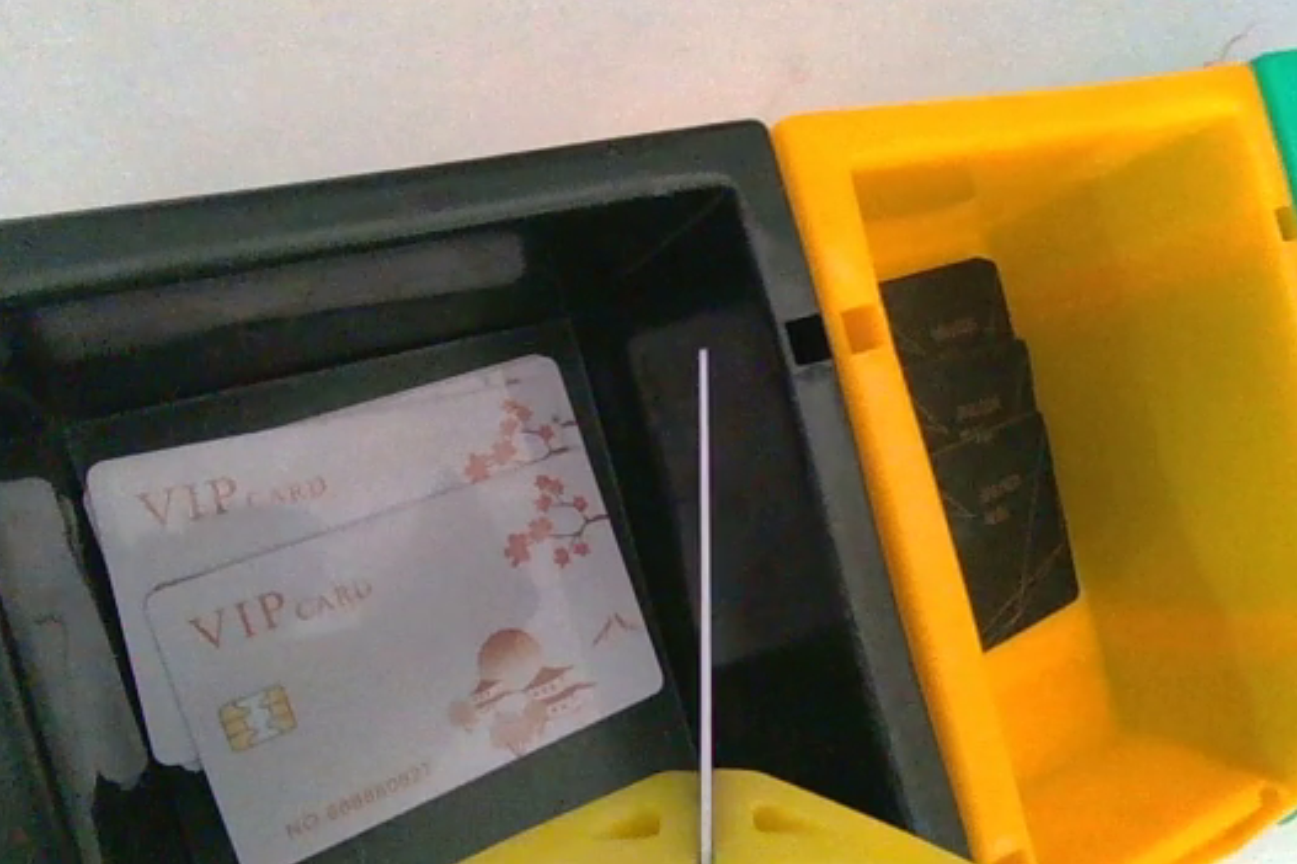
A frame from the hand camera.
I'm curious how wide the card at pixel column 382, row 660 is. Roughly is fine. 5 centimetres
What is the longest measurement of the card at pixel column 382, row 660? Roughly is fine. 8 centimetres
